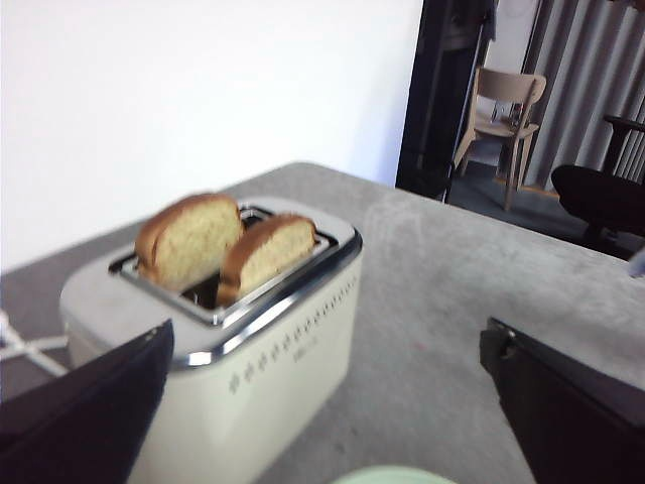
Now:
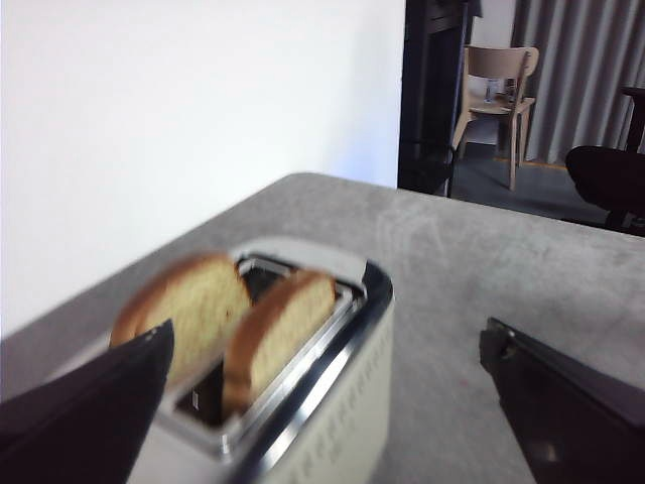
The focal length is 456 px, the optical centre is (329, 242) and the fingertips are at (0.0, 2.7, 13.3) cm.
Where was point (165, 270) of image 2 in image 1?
[182, 198]
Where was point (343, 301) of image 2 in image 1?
[320, 246]
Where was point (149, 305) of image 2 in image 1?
[168, 221]
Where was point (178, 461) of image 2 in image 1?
[180, 326]
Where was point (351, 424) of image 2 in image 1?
[313, 336]
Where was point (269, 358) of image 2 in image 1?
[256, 271]
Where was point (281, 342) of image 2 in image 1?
[267, 261]
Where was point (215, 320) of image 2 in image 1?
[216, 245]
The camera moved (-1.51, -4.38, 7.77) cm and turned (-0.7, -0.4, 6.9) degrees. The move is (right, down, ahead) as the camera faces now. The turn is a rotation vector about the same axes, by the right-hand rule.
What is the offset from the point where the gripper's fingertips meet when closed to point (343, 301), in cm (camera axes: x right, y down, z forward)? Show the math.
In image 1: (320, 246)
Lens distortion: small
Corrected for the turn = (320, 246) rotated by (0.7, 0.4, -6.9) degrees = (323, 241)
Disparity in y = 241 - 301 = -60 px
Pixels from centre = 241 - 242 = -1 px
Depth = (focal length * move down - pixels from centre * move ahead) / disparity = (456 * (-4.38) - (-1) * 7.77) / (-60) = (-1997.28 - (-7.77)) / (-60) = -1989.51 / (-60) = 33.2 cm
Right of the camera = (x - centre x) * depth / focal length = (343 - 329) * 33.2 / 456 = 1.0 cm
Down from the camera = (y - centre y) * depth / focal length = (301 - 242) * 33.2 / 456 = 4.3 cm
From the fingertips = (right, down, depth) - fingertips = (1.0, 4.3, 33.2) - (0.0, 2.7, 13.3) = (1.0, 1.6, 19.9) cm
Between the fingers? no
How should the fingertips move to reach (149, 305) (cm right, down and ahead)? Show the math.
In image 1: (168, 221)
Lens distortion: small
Corrected for the turn = (168, 221) rotated by (0.7, 0.4, -6.9) degrees = (170, 235)
Disparity in y = 235 - 305 = -70 px
Pixels from centre = 235 - 242 = -7 px
Depth = (focal length * move down - pixels from centre * move ahead) / disparity = (456 * (-4.38) - (-7) * 7.77) / (-70) = (-1997.28 - (-54.39)) / (-70) = -1942.89 / (-70) = 27.8 cm
Right of the camera = (x - centre x) * depth / focal length = (149 - 329) * 27.8 / 456 = -11.0 cm
Down from the camera = (y - centre y) * depth / focal length = (305 - 242) * 27.8 / 456 = 3.8 cm
From the fingertips = (right, down, depth) - fingertips = (-11.0, 3.8, 27.8) - (0.0, 2.7, 13.3) = (-11.0, 1.1, 14.5) cm
Between the fingers? no
